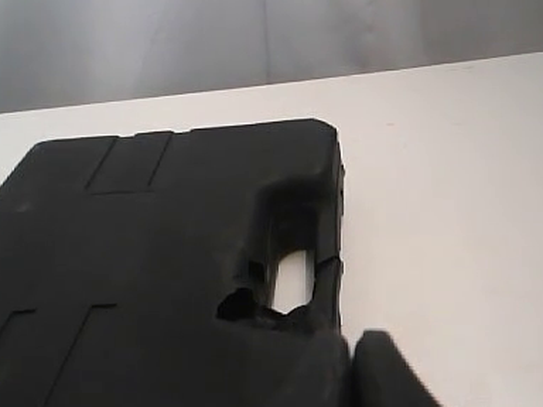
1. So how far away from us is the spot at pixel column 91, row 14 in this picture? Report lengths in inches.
Around 32.5 inches.
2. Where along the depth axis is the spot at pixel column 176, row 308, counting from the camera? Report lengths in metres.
About 0.324 metres.
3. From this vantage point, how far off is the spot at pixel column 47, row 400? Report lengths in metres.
It's roughly 0.288 metres from the lens.
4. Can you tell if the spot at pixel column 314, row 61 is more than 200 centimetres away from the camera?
No.
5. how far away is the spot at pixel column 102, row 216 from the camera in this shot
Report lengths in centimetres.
I'd say 40.4 centimetres.
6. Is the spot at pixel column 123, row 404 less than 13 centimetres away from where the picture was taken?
No.
